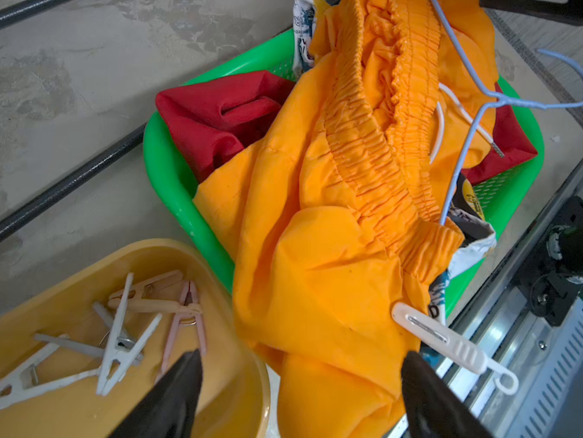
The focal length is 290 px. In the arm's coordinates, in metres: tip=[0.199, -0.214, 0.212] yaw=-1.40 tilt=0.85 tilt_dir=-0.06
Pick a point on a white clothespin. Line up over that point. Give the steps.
White clothespin: at (22, 380)
Where the gripper would land: (273, 321)
Gap right in the image ≈ -0.164 m
Gap up in the image ≈ -0.043 m
Image right, in the arm's axes = (cos(yaw), sin(yaw)) = (cos(-1.40), sin(-1.40)) = (0.170, -0.985)
Image up, in the arm's axes = (-sin(yaw), cos(yaw)) = (0.985, 0.170)
Move = gap right × image right + gap up × image up = -0.164 × (0.170, -0.985) + (-0.043) × (0.985, 0.170) = (-0.070, 0.154) m
Goal = tip + move = (0.199, -0.214) + (-0.070, 0.154) = (0.129, -0.060) m
Length of the move = √((-0.070)² + 0.154²) = 0.169 m
Lined up to begin with (within 0.02 m)? 0.169 ≥ 0.02, so no
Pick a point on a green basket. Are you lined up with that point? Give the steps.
Green basket: at (501, 193)
Where the gripper would land: (273, 321)
Gap right in the image ≈ 0.229 m
Gap up in the image ≈ 0.096 m
Image right, in the arm's axes = (cos(yaw), sin(yaw)) = (cos(-1.40), sin(-1.40)) = (0.170, -0.985)
Image up, in the arm's axes = (-sin(yaw), cos(yaw)) = (0.985, 0.170)
Move = gap right × image right + gap up × image up = 0.229 × (0.170, -0.985) + 0.096 × (0.985, 0.170) = (0.133, -0.209) m
Goal = tip + move = (0.199, -0.214) + (0.133, -0.209) = (0.332, -0.423) m
Length of the move = √(0.133² + (-0.209)²) = 0.248 m
Lined up (within 0.02 m)? 0.248 ≥ 0.02, so no
